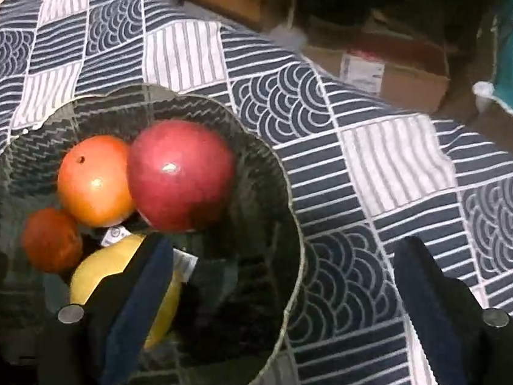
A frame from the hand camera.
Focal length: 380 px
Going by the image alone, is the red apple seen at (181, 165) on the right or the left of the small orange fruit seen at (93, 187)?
Right
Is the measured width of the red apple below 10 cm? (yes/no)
Yes
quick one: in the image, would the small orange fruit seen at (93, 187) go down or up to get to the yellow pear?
Down
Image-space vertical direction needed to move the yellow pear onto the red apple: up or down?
Up
